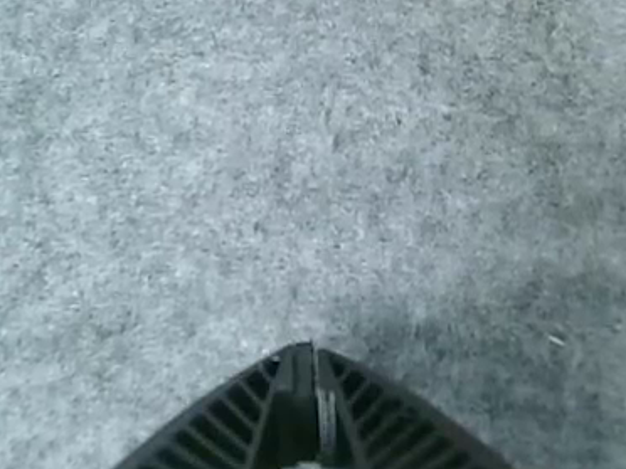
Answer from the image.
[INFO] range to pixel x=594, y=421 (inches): 6.2
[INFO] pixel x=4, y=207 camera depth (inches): 7.0
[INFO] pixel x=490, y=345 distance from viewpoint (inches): 6.4
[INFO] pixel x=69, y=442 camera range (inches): 6.4
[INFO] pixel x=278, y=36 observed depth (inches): 7.3
